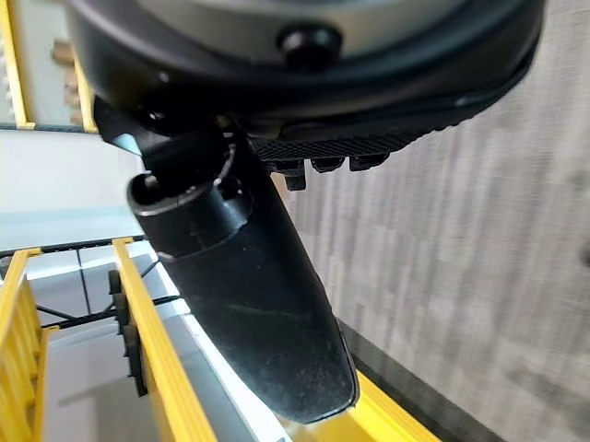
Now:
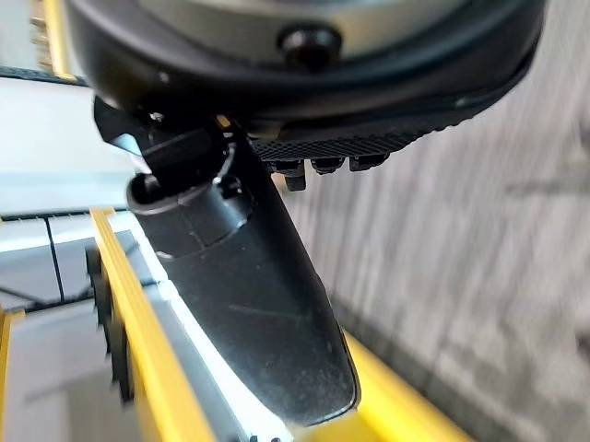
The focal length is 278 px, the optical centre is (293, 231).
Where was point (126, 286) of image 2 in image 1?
[141, 302]
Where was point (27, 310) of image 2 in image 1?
[61, 327]
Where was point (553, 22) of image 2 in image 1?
hidden
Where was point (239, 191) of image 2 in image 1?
on the gripper
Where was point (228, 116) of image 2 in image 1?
on the gripper
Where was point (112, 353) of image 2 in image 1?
[131, 353]
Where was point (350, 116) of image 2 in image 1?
on the gripper
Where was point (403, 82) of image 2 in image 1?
on the gripper
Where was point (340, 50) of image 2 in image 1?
on the gripper
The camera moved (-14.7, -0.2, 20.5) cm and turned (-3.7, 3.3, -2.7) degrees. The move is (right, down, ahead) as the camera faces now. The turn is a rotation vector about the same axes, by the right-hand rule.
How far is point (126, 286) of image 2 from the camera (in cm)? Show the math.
In image 1: (141, 302)
Lens distortion: small
Without the rotation = (141, 302) rotated by (3.7, -3.3, 2.7) degrees = (119, 278)
Parallax in y = 278 − 286 = -8 px, too small to triangulate
Depth ≈ 77.0 cm
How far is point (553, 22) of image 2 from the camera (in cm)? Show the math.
In image 1: hidden, so can't triangulate
Depth ≈ 42.9 cm
